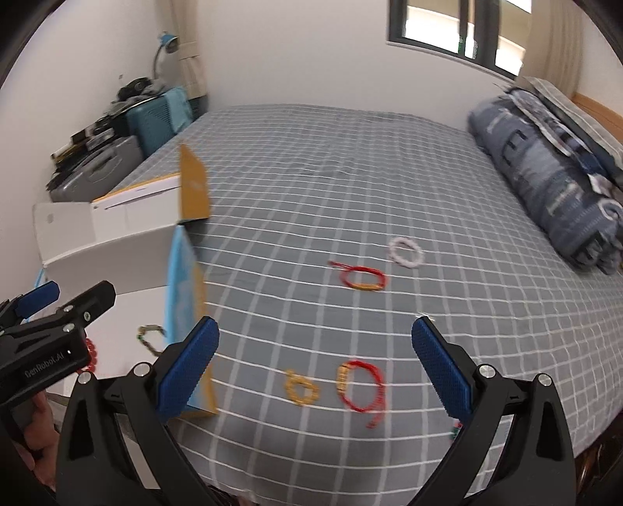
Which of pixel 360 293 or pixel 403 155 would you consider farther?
pixel 403 155

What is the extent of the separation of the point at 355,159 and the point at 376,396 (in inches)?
27.11

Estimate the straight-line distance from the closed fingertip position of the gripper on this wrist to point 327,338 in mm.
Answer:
199

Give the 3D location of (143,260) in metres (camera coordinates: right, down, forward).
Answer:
(-0.273, 0.010, 0.303)

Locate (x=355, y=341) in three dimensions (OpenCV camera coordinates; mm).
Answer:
(50, 119, 307)

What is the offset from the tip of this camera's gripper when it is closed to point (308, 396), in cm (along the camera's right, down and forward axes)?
(-1.4, 13.7, 12.7)

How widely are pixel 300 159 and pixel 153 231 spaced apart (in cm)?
55.5

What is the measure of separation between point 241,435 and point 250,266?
0.879 feet

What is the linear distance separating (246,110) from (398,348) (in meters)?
1.210

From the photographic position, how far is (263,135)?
869 mm

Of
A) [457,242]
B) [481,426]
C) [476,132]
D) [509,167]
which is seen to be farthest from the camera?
[476,132]

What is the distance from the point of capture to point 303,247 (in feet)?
1.436

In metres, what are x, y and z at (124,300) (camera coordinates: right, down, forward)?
(-0.351, 0.084, 0.324)

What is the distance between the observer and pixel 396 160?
29.60 inches

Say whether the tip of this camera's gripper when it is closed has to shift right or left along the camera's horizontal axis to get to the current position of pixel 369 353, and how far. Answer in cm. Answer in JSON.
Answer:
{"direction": "right", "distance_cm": 6.7}

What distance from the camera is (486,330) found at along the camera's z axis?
0.308 metres

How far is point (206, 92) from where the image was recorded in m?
1.033

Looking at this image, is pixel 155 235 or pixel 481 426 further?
pixel 155 235

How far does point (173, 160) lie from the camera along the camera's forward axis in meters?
0.748

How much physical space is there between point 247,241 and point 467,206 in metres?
0.582

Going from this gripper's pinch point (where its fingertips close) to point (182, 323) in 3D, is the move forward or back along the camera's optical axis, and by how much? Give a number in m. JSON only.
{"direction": "forward", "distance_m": 0.092}

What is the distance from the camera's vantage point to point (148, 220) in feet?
1.514

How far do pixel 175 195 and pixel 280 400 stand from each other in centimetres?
47.7

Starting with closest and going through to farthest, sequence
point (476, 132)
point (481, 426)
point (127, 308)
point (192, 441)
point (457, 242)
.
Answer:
point (481, 426) < point (192, 441) < point (127, 308) < point (457, 242) < point (476, 132)

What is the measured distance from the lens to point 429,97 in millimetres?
900

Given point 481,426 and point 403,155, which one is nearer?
point 481,426

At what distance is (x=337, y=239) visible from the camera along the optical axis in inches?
17.91
